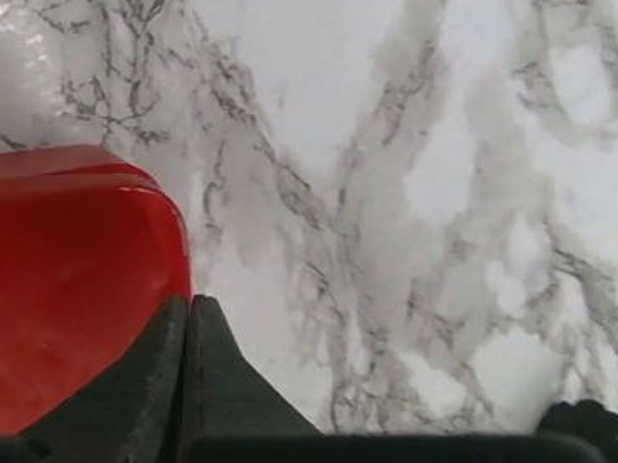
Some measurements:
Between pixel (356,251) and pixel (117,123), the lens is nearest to pixel (117,123).
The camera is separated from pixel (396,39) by 0.266 m.
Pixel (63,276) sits 0.192 m from the camera.
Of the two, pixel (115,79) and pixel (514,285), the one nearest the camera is pixel (115,79).
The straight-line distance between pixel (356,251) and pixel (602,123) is 0.121 m.
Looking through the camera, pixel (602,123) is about 0.314 m away.
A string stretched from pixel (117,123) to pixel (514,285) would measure 0.177 m.
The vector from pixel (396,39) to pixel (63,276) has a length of 0.147 m.
